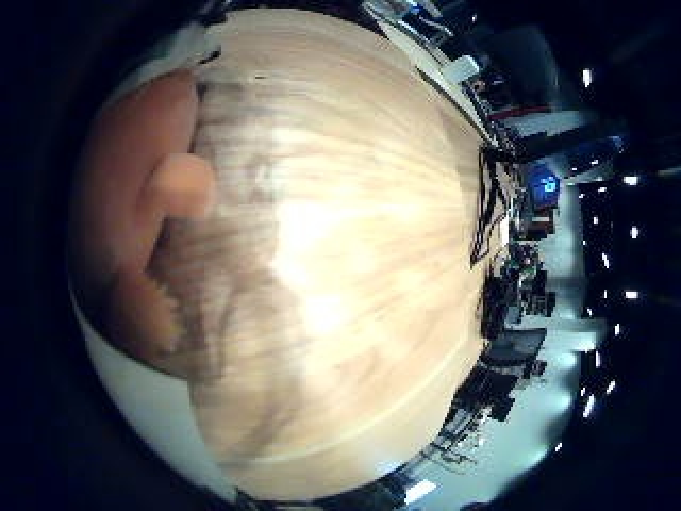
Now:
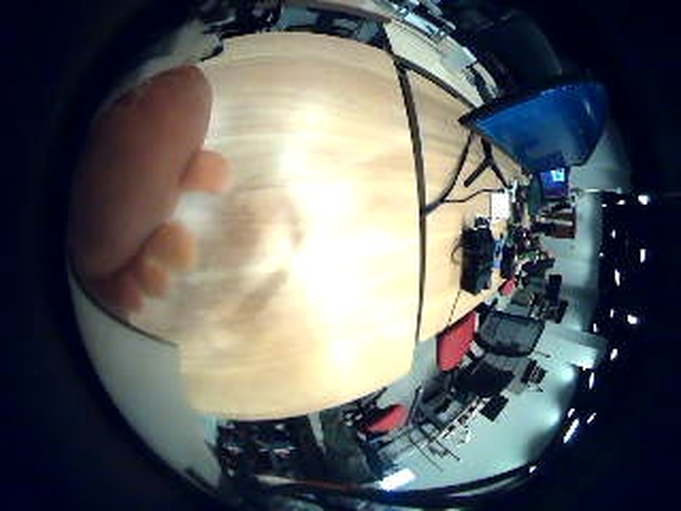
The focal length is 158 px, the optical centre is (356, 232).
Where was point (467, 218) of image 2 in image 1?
[488, 266]
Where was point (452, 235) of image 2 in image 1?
[477, 291]
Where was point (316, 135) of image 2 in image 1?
[303, 212]
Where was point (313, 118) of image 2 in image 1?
[293, 155]
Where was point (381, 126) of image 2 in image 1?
[429, 171]
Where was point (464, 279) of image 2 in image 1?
[485, 330]
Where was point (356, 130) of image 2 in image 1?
[396, 186]
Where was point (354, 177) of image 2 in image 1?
[401, 303]
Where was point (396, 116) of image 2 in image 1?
[441, 148]
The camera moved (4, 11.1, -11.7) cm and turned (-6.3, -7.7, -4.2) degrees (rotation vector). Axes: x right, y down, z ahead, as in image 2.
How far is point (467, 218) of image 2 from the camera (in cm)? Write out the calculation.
Match in image 1: (488, 266)
Lens distortion: too large to triangulate
Depth ≈ 39.7 cm
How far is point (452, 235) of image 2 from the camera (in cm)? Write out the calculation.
Match in image 1: (477, 291)
Lens distortion: too large to triangulate
Depth ≈ 36.8 cm
